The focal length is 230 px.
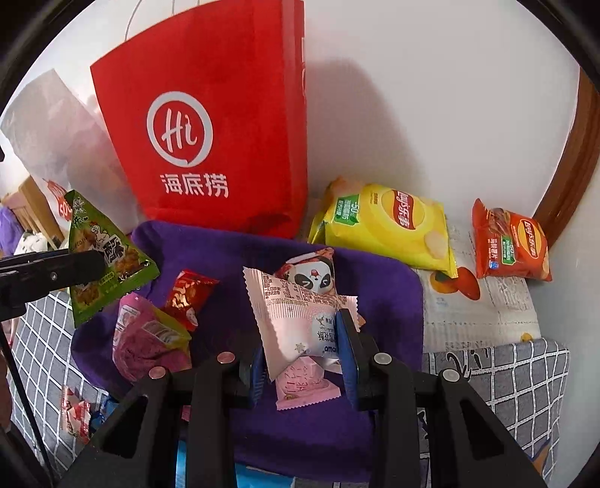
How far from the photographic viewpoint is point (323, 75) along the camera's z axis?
0.741ft

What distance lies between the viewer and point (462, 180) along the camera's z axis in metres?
0.290

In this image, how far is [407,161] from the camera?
29.2cm

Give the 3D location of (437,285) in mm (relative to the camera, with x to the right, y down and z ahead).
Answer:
(163, 37, 250)

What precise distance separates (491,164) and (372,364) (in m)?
0.374

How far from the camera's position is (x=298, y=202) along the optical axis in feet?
0.841

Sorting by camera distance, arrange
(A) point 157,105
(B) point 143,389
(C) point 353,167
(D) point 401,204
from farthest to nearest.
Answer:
(C) point 353,167 > (D) point 401,204 > (A) point 157,105 > (B) point 143,389

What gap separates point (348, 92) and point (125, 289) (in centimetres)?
31.1

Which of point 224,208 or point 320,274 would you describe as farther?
point 224,208

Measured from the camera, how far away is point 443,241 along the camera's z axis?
25.3 cm

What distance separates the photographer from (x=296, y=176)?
0.747 ft

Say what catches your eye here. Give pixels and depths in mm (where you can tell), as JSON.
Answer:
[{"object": "pale pink-white packet", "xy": [296, 318], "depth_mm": 101}, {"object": "yellow chip bag", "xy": [390, 229], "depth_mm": 250}, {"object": "grey checked cloth", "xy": [525, 379]}, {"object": "panda-print packet", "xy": [315, 277], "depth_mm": 187}, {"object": "small red packet", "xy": [187, 296], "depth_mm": 204}, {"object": "orange chip bag", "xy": [513, 247]}]

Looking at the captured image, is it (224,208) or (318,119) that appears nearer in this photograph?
(224,208)

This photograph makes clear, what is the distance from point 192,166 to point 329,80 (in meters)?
0.198

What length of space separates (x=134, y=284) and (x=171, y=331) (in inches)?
2.17

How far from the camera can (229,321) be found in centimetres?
21.5

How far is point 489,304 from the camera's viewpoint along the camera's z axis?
0.754 feet

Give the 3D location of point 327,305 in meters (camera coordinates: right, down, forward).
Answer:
(0.012, 0.026, 0.119)
